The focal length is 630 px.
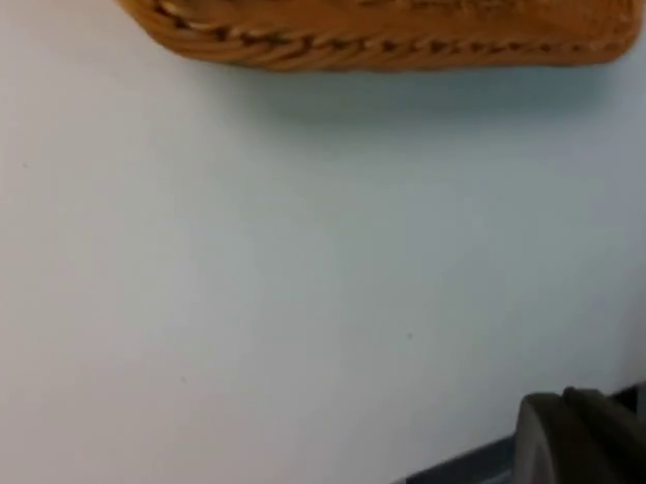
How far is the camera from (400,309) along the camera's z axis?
34.8 centimetres

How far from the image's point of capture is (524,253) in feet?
1.334

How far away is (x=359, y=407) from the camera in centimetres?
33.6

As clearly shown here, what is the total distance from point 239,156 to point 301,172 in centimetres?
3.4

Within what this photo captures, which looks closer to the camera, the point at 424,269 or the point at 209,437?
the point at 209,437

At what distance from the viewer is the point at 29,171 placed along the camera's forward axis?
0.237 m

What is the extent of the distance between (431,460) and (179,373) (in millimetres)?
176

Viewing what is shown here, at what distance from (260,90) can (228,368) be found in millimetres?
128

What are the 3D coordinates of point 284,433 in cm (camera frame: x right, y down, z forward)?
(-1.9, 9.4, 30.9)

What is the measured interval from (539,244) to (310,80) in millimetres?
199

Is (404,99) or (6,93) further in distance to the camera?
(404,99)

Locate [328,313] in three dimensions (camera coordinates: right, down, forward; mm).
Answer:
(3, 36, 320)

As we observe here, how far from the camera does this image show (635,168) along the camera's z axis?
0.476 metres

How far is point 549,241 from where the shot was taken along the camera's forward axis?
42.1cm

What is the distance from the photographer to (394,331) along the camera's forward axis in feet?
1.138

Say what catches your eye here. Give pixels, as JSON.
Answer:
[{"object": "rectangular woven tan wicker basket", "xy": [385, 31]}]

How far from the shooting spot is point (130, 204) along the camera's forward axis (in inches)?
10.22
